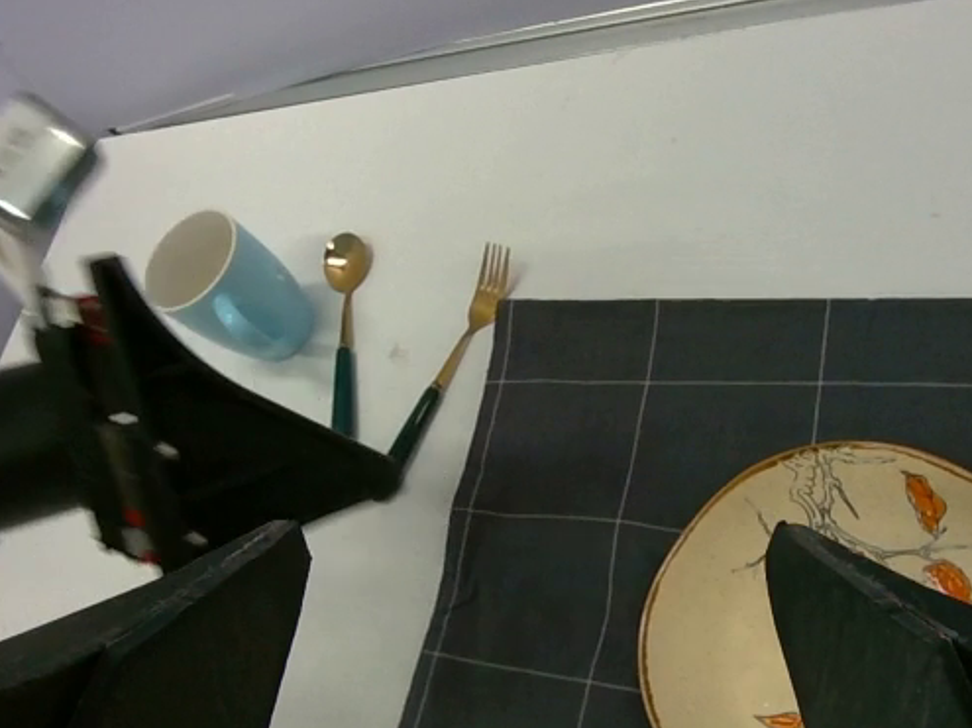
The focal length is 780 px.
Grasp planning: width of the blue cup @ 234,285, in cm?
Around 7.4 cm.

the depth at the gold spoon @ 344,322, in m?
Around 0.579 m.

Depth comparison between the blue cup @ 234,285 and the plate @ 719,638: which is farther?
The blue cup.

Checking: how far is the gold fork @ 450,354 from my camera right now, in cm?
Around 53.2 cm.

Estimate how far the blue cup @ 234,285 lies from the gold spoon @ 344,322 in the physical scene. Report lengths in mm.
Around 91 mm.

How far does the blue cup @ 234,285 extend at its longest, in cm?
Around 12.1 cm.

